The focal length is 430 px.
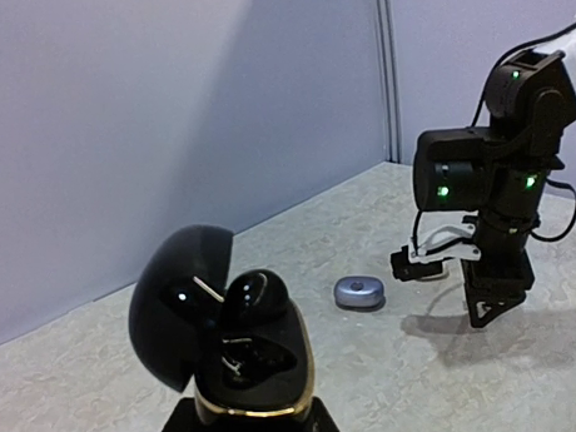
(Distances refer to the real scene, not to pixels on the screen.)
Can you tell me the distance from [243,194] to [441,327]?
16.93 inches

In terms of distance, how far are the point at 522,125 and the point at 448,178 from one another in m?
0.08

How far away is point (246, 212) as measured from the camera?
30.57 inches

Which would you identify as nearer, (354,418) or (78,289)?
(354,418)

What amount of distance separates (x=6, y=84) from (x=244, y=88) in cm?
39.6

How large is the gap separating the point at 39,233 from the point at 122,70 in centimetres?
26.2

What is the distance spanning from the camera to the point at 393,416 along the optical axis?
0.36m

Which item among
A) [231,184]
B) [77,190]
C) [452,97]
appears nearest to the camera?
[77,190]

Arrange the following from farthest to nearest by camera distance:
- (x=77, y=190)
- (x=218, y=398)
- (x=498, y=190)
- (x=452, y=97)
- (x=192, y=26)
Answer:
1. (x=452, y=97)
2. (x=192, y=26)
3. (x=77, y=190)
4. (x=498, y=190)
5. (x=218, y=398)

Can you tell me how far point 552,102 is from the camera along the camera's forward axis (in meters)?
0.29

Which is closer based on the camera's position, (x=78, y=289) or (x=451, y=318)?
(x=451, y=318)

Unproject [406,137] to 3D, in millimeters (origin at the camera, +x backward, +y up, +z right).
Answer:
(-1039, 196, 301)

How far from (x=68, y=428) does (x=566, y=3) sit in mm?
1012

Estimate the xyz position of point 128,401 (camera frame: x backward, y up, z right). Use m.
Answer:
(-0.403, -0.200, -0.166)

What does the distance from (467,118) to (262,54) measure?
489 millimetres

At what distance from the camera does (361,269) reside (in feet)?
1.97

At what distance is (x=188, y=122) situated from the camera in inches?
25.66

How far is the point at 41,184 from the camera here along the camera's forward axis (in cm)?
51.1

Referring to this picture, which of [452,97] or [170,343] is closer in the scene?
[170,343]

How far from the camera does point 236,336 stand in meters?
0.08

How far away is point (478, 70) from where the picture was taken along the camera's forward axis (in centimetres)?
82.4

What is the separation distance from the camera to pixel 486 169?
340mm

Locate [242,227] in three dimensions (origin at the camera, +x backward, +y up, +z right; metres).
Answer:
(-0.781, -0.021, -0.084)
